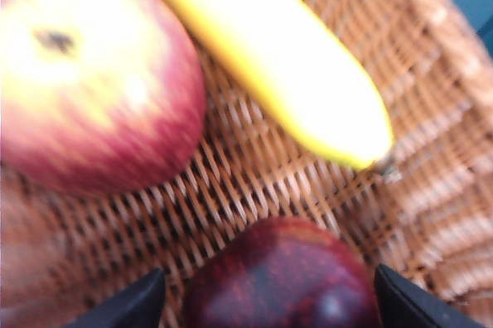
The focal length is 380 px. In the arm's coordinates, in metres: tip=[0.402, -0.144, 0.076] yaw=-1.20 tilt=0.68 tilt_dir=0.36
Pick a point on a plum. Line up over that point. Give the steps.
Plum: at (281, 306)
Going straight down, the gripper lands at: (274, 277)
Error right in the picture ≈ 0.001 m
Error up in the picture ≈ -0.010 m
Picture right, in the arm's axes = (cos(yaw), sin(yaw)) = (cos(-1.20), sin(-1.20)) = (0.362, -0.932)
Picture up, in the arm's axes = (-sin(yaw), cos(yaw)) = (0.932, 0.362)
Move = error right × picture right + error up × picture up = 0.001 × (0.362, -0.932) + (-0.010) × (0.932, 0.362) = (-0.009, -0.005) m
New position = tip + move = (0.402, -0.144) + (-0.009, -0.005) = (0.393, -0.149) m
Length of the move = √((-0.009)² + (-0.005)²) = 0.010 m
Lined up already (within 0.02 m)? 0.010 < 0.02, so yes
